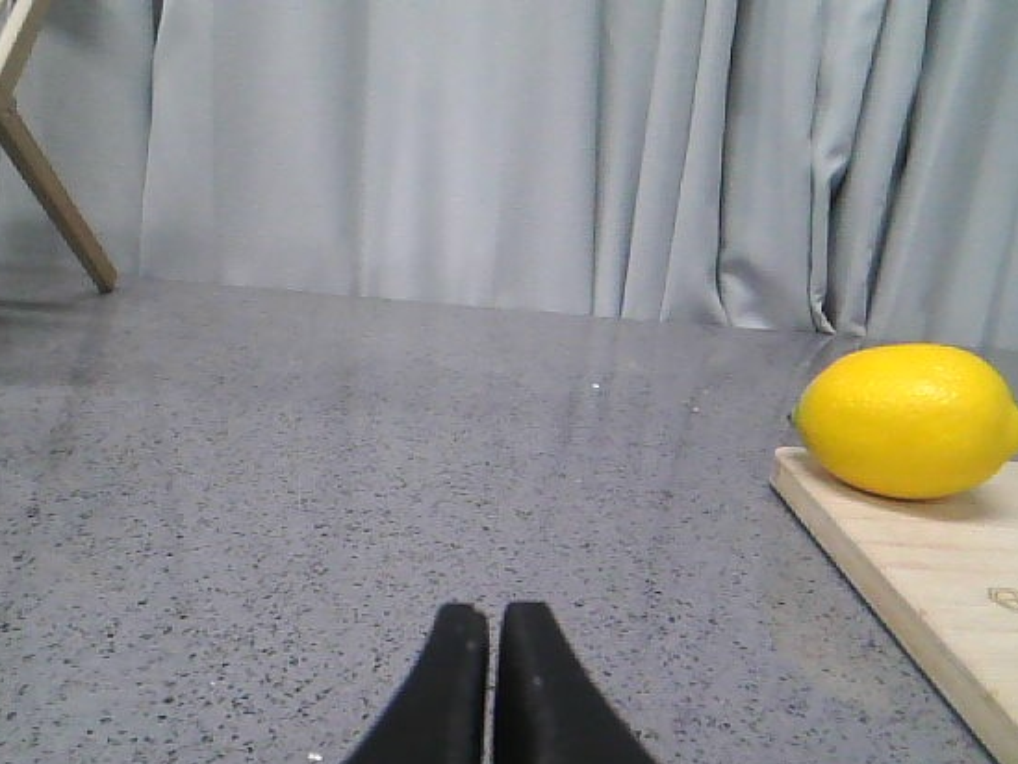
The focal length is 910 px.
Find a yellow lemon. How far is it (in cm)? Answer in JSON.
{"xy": [913, 421], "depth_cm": 36.7}
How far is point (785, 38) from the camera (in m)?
0.687
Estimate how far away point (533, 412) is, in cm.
52.5
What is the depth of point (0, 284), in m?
0.692
